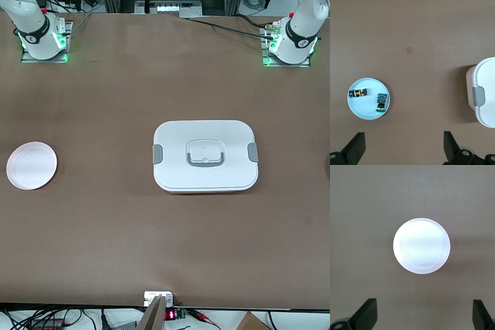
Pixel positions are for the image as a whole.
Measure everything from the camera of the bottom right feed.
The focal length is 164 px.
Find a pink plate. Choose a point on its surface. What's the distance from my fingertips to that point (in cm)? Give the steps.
Where the fingertips would meet: at (426, 304), depth ≈ 16.4 cm
Pink plate: at (422, 246), depth ≈ 54.5 cm
Ahead = object depth - fingertip depth = 54.5 - 16.4 = 38.1 cm
Right of the fingertips ≈ -4.0 cm
Down from the fingertips ≈ -5.4 cm
Straight-line distance = √(ahead² + right² + down²) = √(38.1² + (-4.0)² + (-5.4)²) = 38.7 cm
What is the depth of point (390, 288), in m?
0.58
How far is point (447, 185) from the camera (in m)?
0.51
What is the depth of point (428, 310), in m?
0.59
